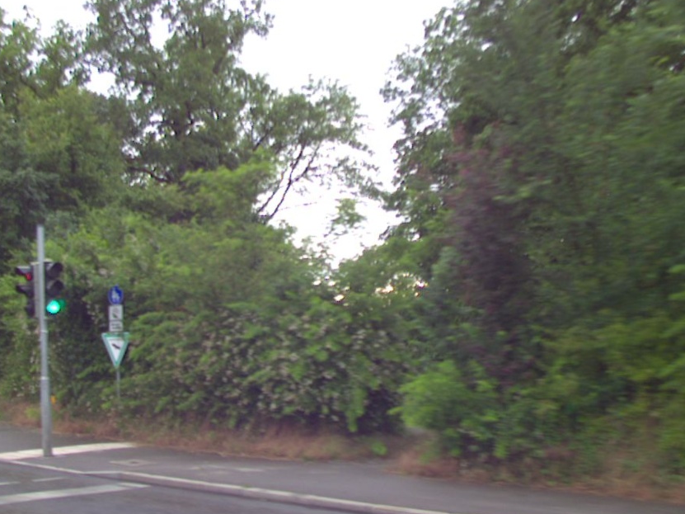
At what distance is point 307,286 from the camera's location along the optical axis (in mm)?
14994

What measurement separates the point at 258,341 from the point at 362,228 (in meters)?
3.13

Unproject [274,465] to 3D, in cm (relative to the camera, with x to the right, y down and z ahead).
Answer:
(-102, 300, 1192)

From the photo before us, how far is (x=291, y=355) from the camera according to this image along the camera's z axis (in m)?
13.5

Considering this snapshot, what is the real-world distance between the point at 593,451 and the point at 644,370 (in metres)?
1.12

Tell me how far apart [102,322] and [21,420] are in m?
4.97

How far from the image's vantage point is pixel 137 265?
1713cm

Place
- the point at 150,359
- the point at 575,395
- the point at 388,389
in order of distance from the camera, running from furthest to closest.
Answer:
the point at 150,359, the point at 388,389, the point at 575,395

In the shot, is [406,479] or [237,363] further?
[237,363]

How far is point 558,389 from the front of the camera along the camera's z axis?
10.4 m

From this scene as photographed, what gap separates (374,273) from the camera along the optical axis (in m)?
15.6

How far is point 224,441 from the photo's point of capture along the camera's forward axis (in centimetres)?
1448

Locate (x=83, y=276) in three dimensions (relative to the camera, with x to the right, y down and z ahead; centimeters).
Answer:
(-561, 40, 1733)

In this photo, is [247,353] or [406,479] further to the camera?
[247,353]

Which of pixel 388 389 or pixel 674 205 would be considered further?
pixel 388 389

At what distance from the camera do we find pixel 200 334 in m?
14.8

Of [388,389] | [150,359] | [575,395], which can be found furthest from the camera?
[150,359]

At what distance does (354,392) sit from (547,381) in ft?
11.9

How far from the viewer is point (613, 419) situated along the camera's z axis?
1049 centimetres

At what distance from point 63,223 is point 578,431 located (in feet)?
59.6

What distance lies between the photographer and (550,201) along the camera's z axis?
11.1 m

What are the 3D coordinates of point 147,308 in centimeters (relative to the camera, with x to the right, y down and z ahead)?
(-416, 106, 1711)

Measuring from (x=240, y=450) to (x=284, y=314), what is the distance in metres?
2.73
